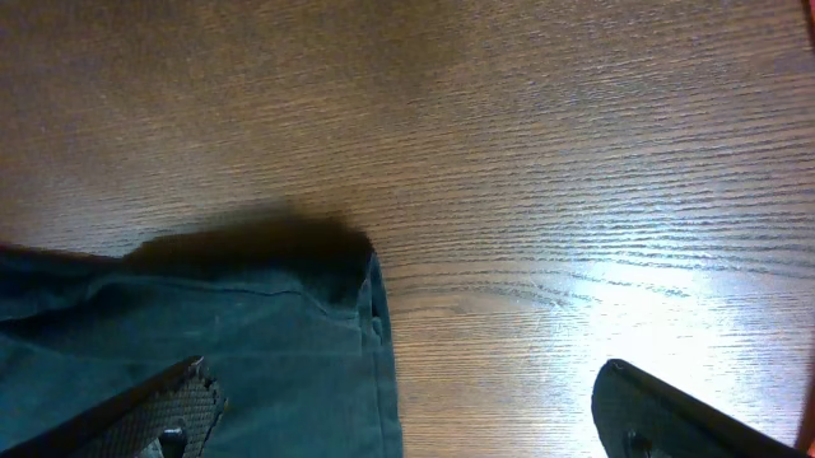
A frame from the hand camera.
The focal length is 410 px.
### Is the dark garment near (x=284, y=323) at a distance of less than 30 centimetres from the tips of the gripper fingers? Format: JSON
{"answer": true}

